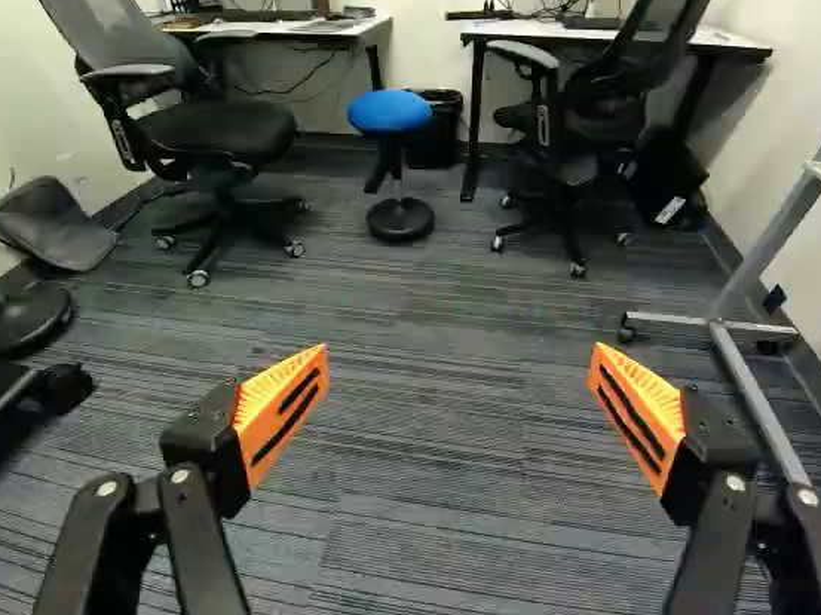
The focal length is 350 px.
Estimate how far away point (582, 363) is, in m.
1.18
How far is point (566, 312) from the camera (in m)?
1.35
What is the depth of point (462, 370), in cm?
115.2
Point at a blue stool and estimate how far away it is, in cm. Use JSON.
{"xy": [385, 116], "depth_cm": 127.2}
